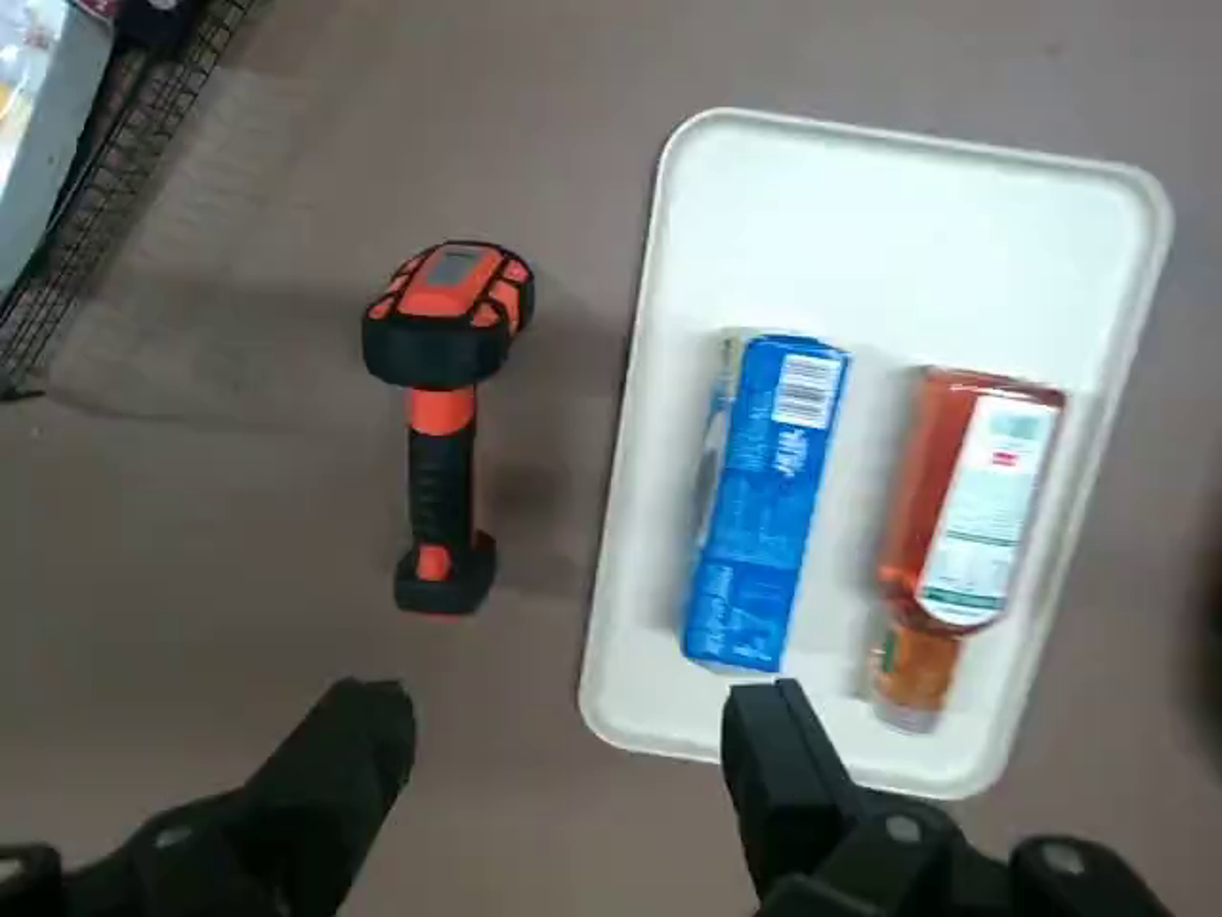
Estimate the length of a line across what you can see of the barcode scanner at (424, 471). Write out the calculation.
Physical size ≈ 19.9 cm
Opposite edges: (405, 610), (458, 241)
Size in pixels = √((458 - 405)² + (610 - 241)²) = 373 px
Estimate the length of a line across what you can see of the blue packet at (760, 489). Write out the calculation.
Physical size ≈ 17.6 cm
Opposite edges: (728, 664), (789, 335)
Size in pixels = √((789 - 728)² + (664 - 335)²) = 335 px
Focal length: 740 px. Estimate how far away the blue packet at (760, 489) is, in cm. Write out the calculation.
Distance = focal length × physical size / size in pixels = 740 × 17.6 / 335 = 38.9 cm
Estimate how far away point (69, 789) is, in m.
0.52
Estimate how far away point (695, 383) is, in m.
0.42
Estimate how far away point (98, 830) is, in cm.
52.3
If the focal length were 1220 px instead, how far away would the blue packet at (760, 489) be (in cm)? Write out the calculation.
Distance = focal length × physical size / size in pixels = 1220 × 17.6 / 335 = 64.1 cm
